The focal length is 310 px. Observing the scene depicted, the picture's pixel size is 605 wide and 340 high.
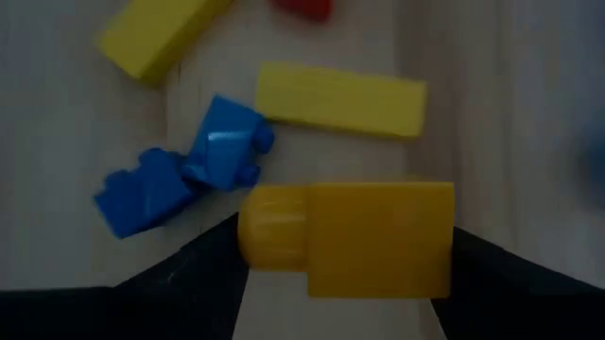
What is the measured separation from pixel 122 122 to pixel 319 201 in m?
0.12

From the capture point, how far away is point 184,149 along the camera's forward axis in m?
0.15

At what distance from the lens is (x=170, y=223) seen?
146 mm

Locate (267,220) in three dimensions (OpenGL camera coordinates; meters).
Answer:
(-0.011, -0.014, -0.087)

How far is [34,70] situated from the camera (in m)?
0.15

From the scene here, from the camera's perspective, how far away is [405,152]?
0.15 metres

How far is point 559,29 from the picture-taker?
14.8cm

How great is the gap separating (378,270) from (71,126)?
15.6 cm

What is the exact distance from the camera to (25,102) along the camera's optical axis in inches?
5.83

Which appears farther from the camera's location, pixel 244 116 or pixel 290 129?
pixel 290 129

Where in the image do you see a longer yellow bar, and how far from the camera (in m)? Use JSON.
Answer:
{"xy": [340, 99], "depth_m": 0.133}

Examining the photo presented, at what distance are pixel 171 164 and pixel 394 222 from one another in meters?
0.08

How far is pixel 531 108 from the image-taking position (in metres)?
0.15

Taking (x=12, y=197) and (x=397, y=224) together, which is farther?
(x=12, y=197)

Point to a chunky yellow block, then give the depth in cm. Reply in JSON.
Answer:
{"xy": [350, 237], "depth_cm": 8.1}

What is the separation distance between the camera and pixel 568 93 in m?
0.15

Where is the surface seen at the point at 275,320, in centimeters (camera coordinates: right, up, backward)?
(-1.4, -7.0, -14.4)

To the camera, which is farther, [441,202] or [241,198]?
[241,198]

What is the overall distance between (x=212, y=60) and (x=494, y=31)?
5.44 inches
